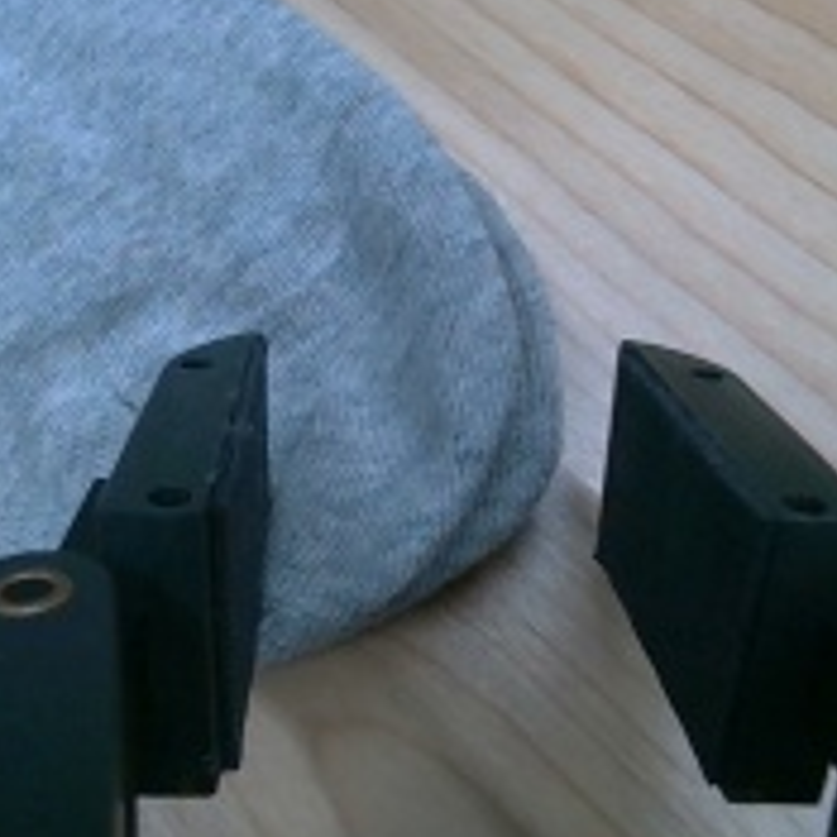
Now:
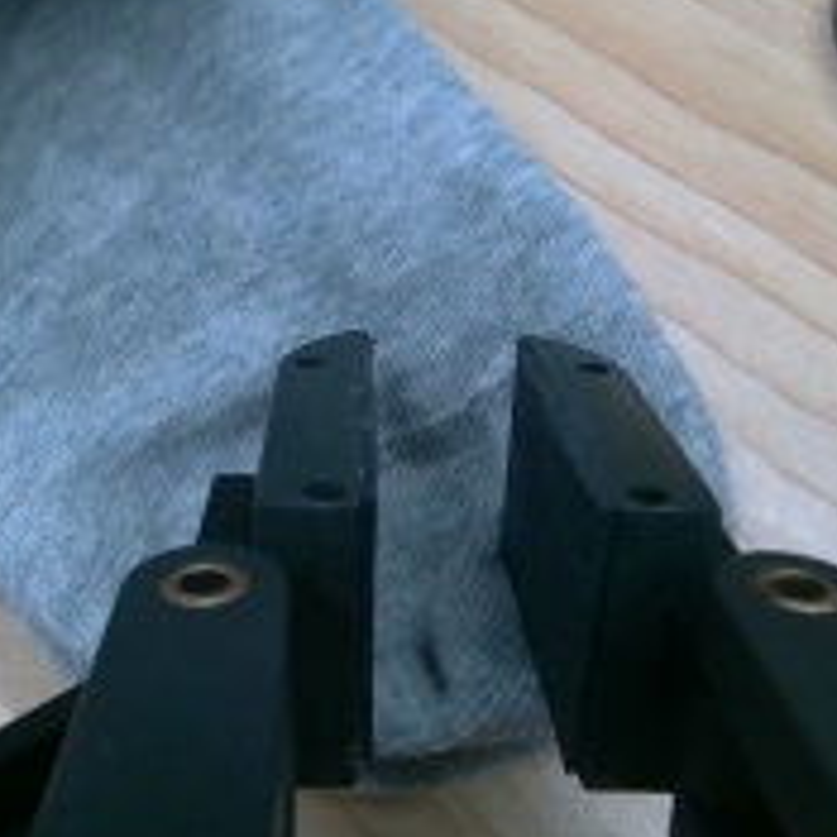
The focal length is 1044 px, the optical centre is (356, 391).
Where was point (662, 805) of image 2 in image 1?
out of view
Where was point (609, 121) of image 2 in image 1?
out of view
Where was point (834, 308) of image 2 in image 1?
out of view
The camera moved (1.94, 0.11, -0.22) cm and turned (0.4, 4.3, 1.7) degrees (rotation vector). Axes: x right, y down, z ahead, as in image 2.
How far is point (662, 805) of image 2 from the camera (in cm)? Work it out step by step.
Same point in image 1: out of view, so can't triangulate
Estimated depth ≈ 10.1 cm
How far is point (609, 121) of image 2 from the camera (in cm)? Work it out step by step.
Same point in image 1: out of view, so can't triangulate
Estimated depth ≈ 14.2 cm
